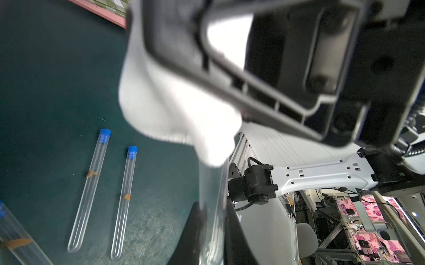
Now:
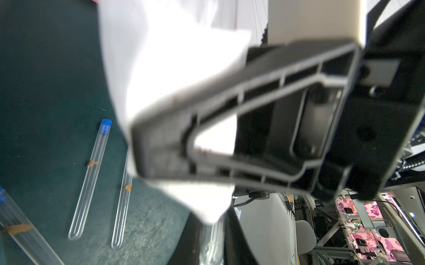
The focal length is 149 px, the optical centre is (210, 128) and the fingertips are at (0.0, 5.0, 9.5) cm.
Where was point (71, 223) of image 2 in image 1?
[70, 235]
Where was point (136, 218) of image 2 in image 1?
[136, 227]
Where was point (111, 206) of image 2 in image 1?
[110, 216]
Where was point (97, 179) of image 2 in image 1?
[97, 189]
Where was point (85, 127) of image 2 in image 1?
[84, 138]
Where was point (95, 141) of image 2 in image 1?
[94, 151]
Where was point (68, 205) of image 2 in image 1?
[67, 217]
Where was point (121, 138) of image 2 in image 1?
[120, 146]
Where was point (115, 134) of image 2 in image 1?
[114, 143]
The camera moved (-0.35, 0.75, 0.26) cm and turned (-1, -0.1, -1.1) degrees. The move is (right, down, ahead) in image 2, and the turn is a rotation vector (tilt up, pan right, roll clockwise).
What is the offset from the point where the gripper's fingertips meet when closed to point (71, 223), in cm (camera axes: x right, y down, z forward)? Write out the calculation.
Same point in image 1: (70, 235)
Lens distortion: small
With the camera's turn undone = (70, 235) rotated by (1, 0.1, 1.1) degrees = (70, 228)
Parallax in y = 228 − 223 = 5 px, too small to triangulate
Depth ≈ 18.7 cm
Right of the camera ≈ -17.5 cm
Down from the camera ≈ 11.3 cm
From the fingertips = (right, down, depth) − fingertips = (-17.5, 11.3, 18.7) − (0.0, 5.0, 9.5) = (-17.5, 6.3, 9.2) cm
Would closing now pinch that exact spot? no
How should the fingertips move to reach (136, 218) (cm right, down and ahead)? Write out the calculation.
Same point in image 1: (136, 227)
Lens distortion: small
With the camera's turn undone = (136, 227) rotated by (1, 0.1, 1.1) degrees = (135, 222)
Parallax in y = 222 − 218 = 4 px, too small to triangulate
Depth ≈ 24.4 cm
Right of the camera ≈ -12.0 cm
Down from the camera ≈ 13.9 cm
From the fingertips = (right, down, depth) − fingertips = (-12.0, 13.9, 24.4) − (0.0, 5.0, 9.5) = (-12.0, 8.9, 14.9) cm
Would closing now pinch that exact spot? no
